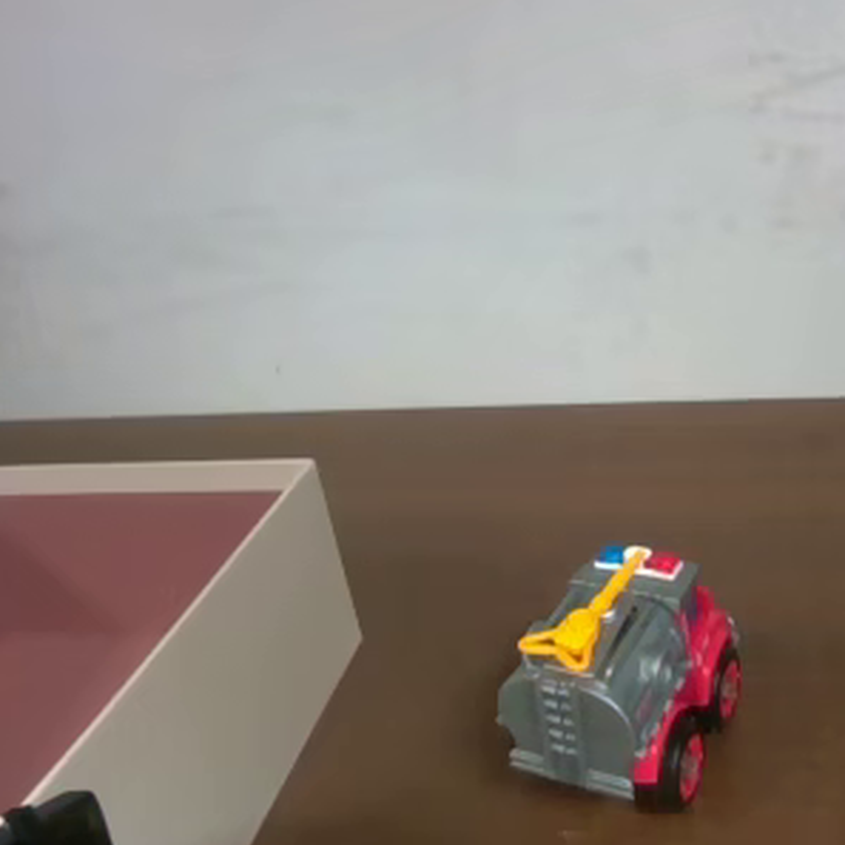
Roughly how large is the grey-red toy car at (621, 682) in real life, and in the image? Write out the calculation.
Physical span ≈ 8.3 cm
Edges: (591, 789), (658, 554)
Span in pixels = √((658 - 591)² + (789 - 554)²) = 244 px
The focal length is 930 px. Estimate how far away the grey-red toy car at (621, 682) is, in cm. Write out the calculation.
Distance from the camera = focal length · physical span / span in pixels = 930 · 8.3 / 244 = 31.6 cm
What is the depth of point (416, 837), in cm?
31.7
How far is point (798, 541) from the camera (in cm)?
45.8
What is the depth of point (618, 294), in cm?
60.3
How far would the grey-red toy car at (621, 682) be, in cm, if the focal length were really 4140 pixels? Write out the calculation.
Distance from the camera = focal length · physical span / span in pixels = 4140 · 8.3 / 244 = 140.8 cm
